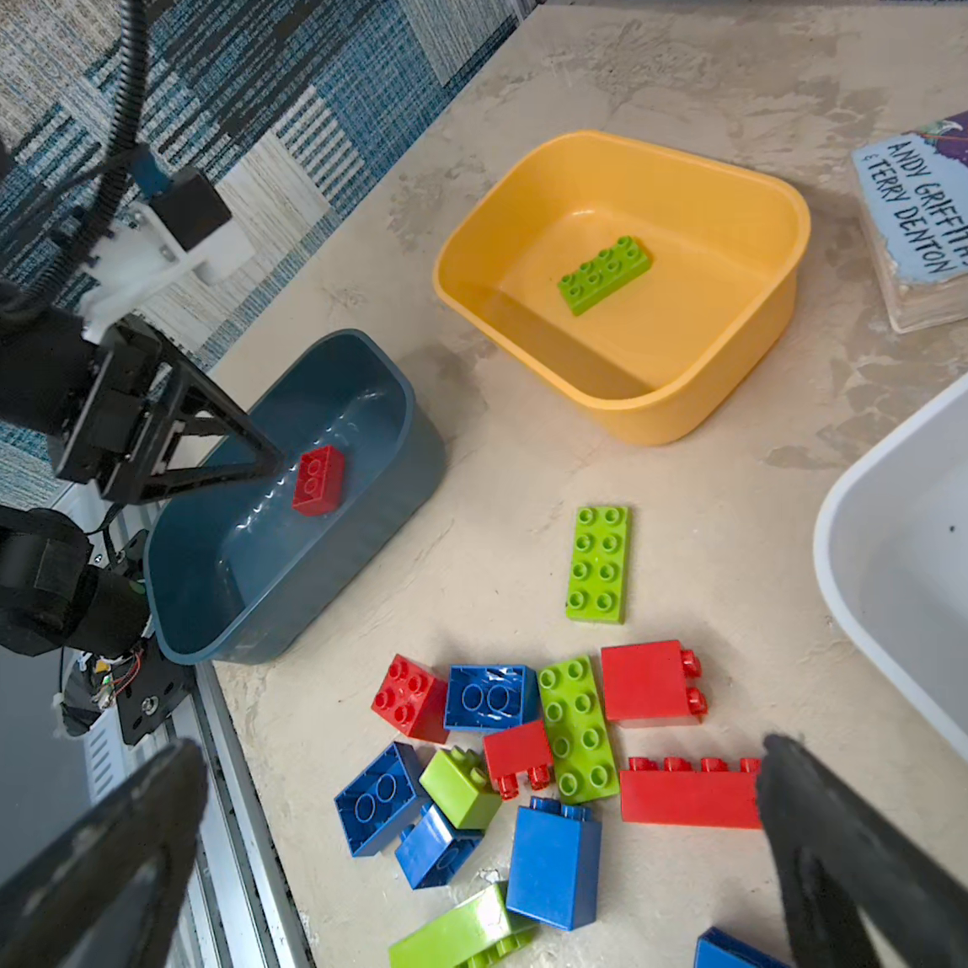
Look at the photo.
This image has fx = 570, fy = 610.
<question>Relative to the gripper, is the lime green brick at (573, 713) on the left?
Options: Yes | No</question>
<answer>No</answer>
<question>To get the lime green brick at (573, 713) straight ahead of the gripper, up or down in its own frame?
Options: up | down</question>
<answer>down</answer>
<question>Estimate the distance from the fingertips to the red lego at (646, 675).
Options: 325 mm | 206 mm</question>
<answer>206 mm</answer>
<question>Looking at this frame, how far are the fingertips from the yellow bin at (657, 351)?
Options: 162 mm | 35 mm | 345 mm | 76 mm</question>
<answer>345 mm</answer>
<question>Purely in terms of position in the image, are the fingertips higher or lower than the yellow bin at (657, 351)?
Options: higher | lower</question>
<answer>lower</answer>
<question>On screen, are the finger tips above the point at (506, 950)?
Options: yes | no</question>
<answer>yes</answer>
